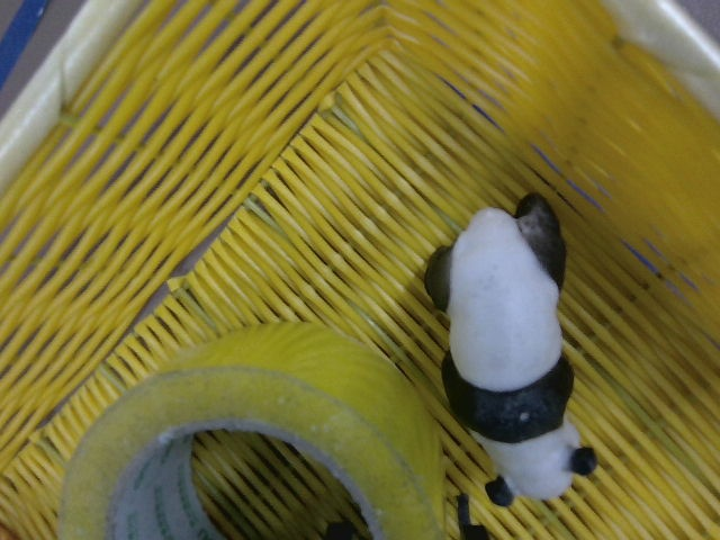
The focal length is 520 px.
| camera proximity the spot at (x=619, y=207) vs the spot at (x=702, y=107) | spot at (x=702, y=107) |
| farther object (the spot at (x=370, y=459) | the spot at (x=15, y=54)) | spot at (x=15, y=54) |
| the spot at (x=406, y=233) depth from viewpoint (inches) | 6.8 |
| depth to the spot at (x=168, y=30) (inches) | 5.0 |
| range the spot at (x=588, y=429) to the spot at (x=619, y=207) (inches) | 2.9 |
| measured distance the spot at (x=406, y=233) to the spot at (x=370, y=459) (inches) | 2.9 |
